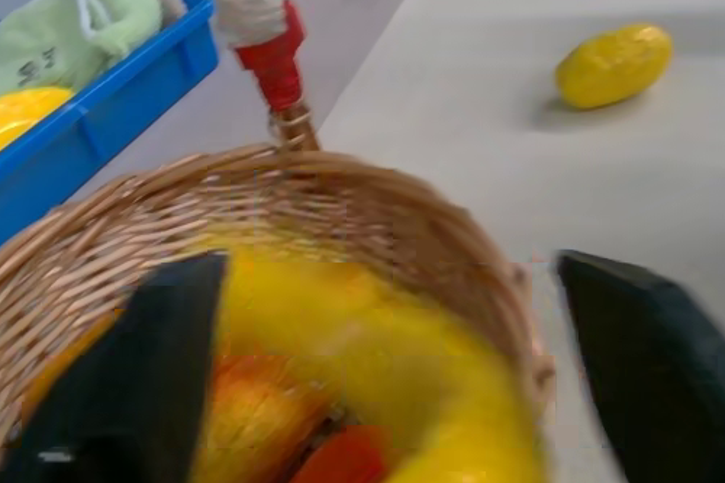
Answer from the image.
**Find the true width of the fruit at (615,64). Measure in centimetres. Reply in plain English.**
Something like 4.5 cm.

**What's the physical length of the fruit at (615,64), in centimetres? Reply in plain English.**
That's around 7.4 cm.

